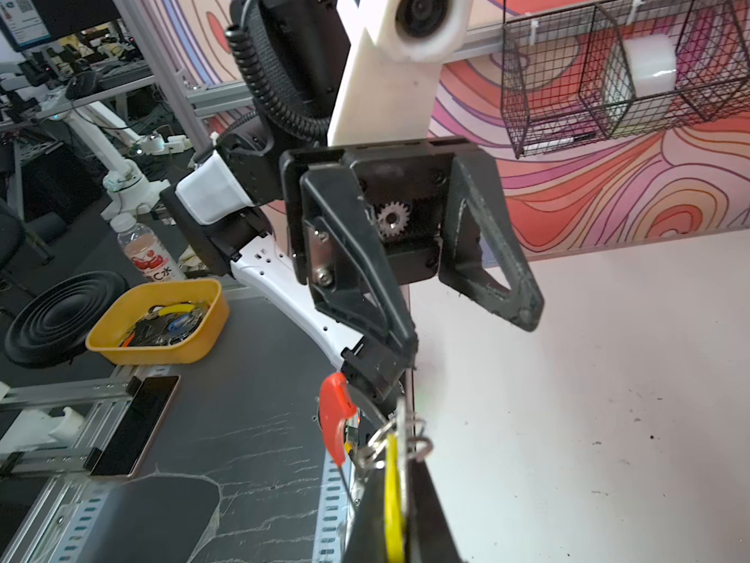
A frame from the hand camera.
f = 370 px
If the camera swivels sideways, in which direction, left or right, is the yellow tray at (x=147, y=295) lost before it is ever centred? Answer: right
Which way should the bottle at (x=139, y=243) be pushed to move it toward the middle of the photo, left or right? Answer: right
Where should a highlight box go to cover the yellow tray at (x=147, y=295), left or right? Answer: left
With col = int(2 * x / width), which index would the bottle at (x=139, y=243) get, column 0 or column 1? Answer: column 0
